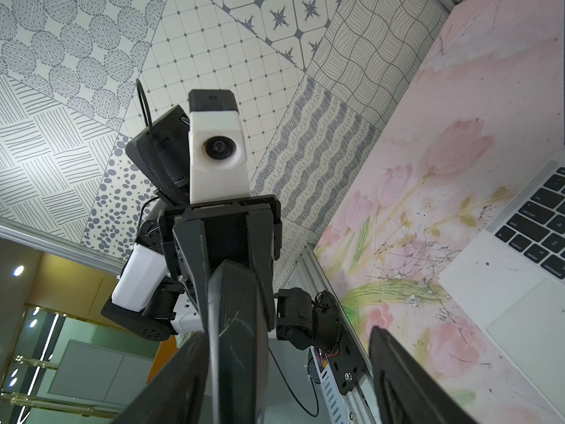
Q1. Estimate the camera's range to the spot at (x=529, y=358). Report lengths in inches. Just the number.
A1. 9.5

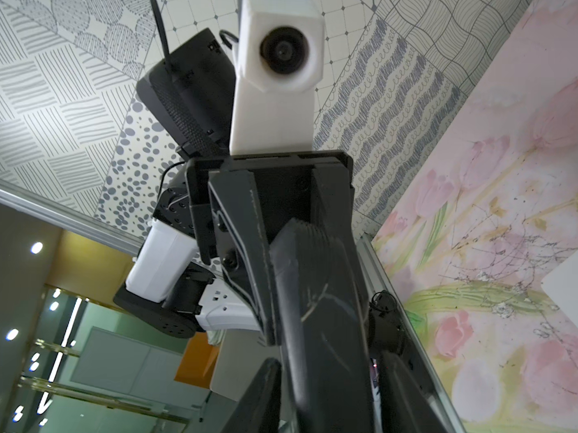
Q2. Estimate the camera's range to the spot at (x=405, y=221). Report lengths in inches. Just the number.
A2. 22.7

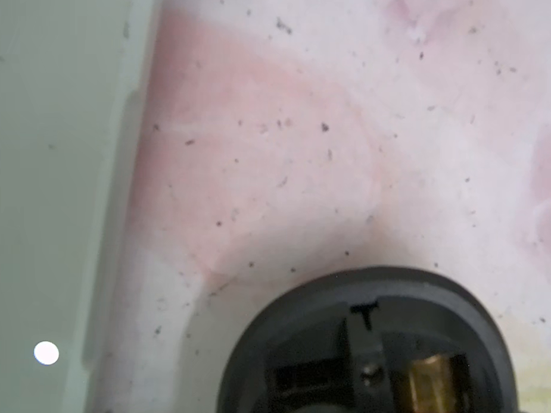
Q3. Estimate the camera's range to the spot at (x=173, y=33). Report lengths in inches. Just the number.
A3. 3.7

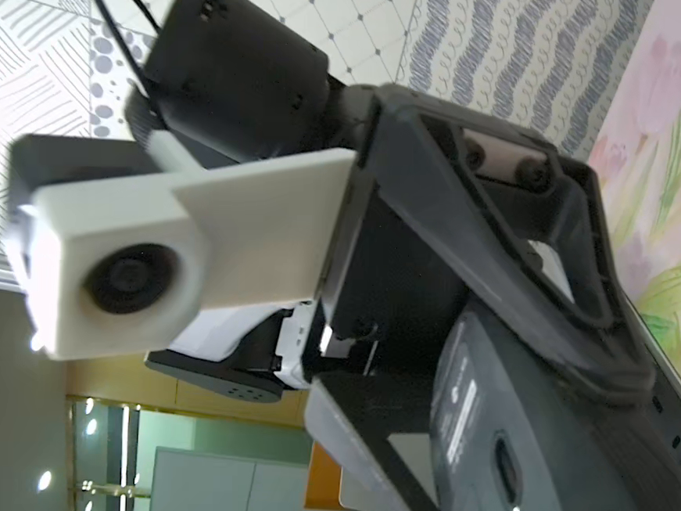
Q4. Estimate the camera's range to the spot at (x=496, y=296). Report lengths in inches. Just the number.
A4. 4.2

